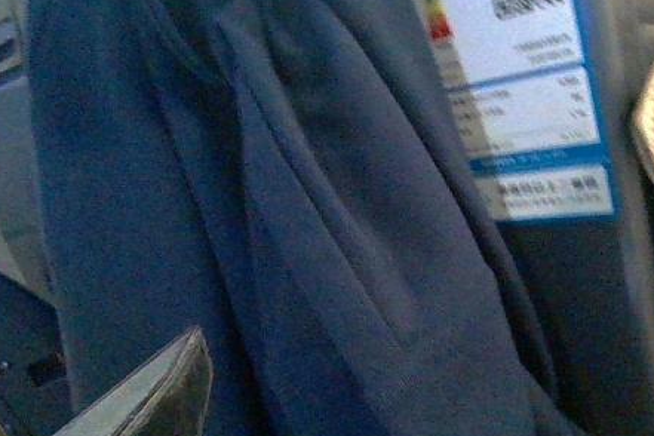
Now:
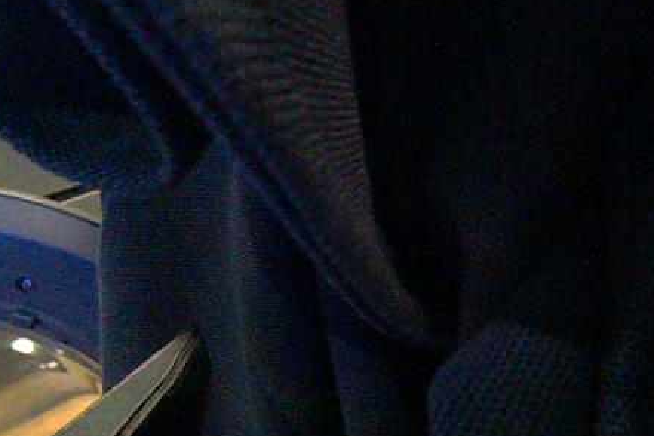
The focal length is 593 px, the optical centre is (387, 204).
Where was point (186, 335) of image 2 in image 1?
on the gripper
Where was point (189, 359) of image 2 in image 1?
on the gripper
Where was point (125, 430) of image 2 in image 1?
on the gripper
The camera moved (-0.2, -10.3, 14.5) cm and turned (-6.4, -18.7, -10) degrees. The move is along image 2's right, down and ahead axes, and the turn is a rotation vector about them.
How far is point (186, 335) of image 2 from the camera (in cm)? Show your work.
Match in image 1: it moves with the camera, so can't triangulate
Depth by eye ≈ 9.9 cm
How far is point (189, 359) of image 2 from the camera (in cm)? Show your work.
Match in image 1: it moves with the camera, so can't triangulate
Depth by eye ≈ 9.6 cm
